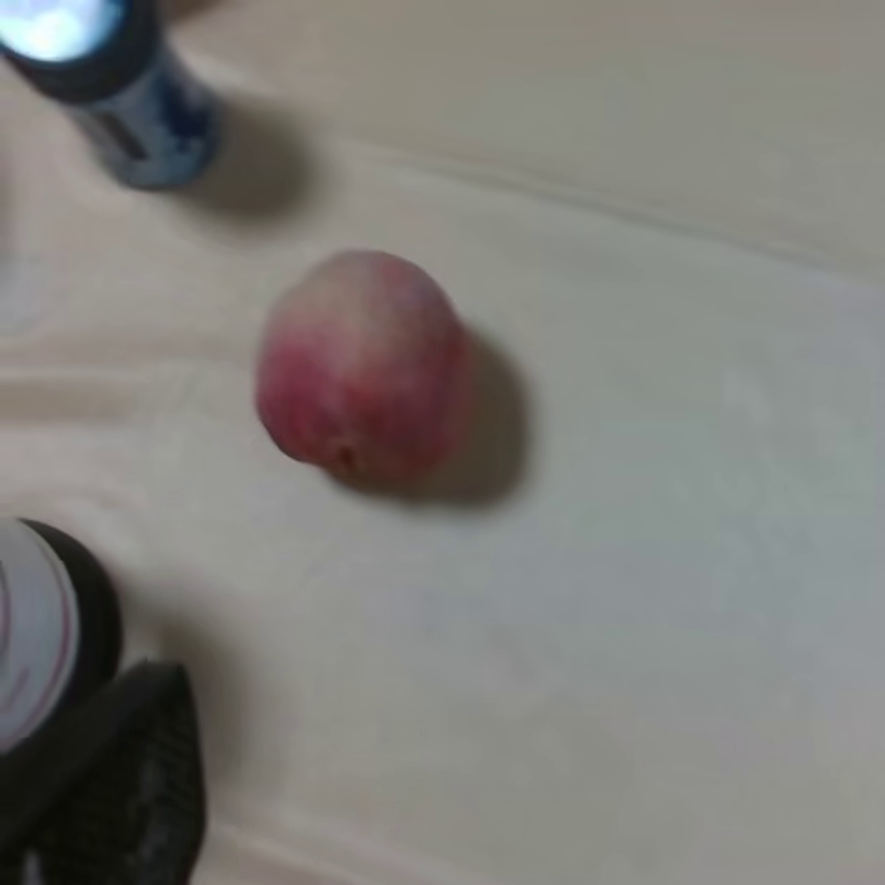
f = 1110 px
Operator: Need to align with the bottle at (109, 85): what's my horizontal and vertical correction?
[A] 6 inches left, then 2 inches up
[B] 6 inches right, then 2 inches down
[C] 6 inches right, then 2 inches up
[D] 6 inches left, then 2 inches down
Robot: A
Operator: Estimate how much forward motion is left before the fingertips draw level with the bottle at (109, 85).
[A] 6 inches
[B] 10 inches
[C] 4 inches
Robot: B
